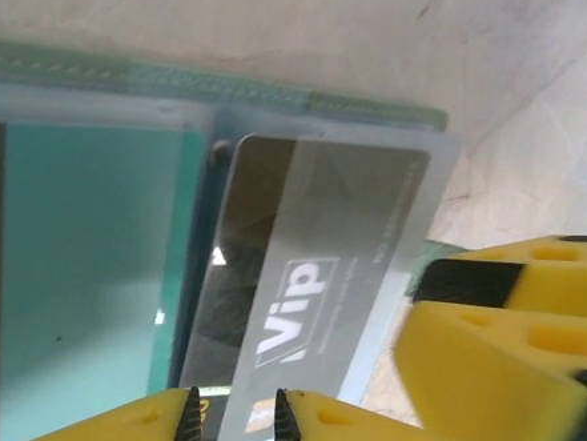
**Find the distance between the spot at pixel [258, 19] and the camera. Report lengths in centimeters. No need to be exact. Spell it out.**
eleven centimetres

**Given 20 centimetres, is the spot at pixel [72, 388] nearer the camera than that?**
yes

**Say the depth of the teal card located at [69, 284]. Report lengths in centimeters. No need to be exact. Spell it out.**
nine centimetres

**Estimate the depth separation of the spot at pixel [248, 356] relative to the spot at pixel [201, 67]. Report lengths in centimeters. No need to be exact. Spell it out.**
two centimetres

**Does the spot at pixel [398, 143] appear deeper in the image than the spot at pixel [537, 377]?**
yes

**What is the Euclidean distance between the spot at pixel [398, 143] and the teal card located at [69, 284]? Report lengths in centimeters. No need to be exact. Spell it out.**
nine centimetres

